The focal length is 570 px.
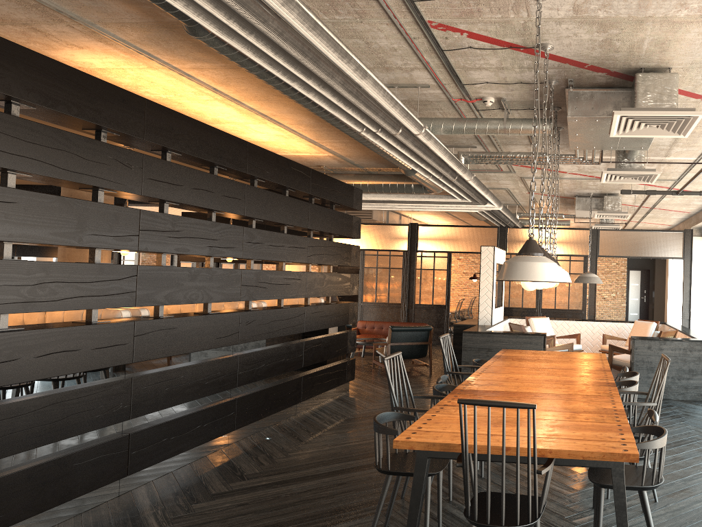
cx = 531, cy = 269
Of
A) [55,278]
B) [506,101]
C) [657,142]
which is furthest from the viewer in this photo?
[657,142]

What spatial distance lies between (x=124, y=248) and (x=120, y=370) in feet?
2.74

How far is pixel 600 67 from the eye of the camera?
161 inches

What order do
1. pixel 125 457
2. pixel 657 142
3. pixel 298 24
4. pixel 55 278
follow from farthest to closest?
pixel 657 142 → pixel 125 457 → pixel 55 278 → pixel 298 24

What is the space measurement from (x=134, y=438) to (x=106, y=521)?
598 millimetres

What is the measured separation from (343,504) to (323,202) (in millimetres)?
4233

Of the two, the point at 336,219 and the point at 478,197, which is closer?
the point at 336,219

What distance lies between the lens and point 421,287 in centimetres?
1352

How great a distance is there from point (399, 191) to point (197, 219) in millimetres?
3710

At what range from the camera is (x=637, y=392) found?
4489 mm

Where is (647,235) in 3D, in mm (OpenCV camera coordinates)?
(2442, -723, 12054)

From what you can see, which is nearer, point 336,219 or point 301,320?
point 301,320

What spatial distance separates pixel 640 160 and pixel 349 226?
3863 millimetres

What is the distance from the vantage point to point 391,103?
381 cm

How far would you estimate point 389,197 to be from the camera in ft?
27.8

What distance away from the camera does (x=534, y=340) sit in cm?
799

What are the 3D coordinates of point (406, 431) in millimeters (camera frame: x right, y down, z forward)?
(-627, 810, 2855)

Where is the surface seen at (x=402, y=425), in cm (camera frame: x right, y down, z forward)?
(-84, 102, 372)

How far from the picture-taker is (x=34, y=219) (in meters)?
3.19

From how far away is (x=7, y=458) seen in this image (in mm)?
3137

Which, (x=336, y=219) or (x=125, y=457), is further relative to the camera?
(x=336, y=219)

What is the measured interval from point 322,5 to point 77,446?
310cm

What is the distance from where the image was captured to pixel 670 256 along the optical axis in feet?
39.4
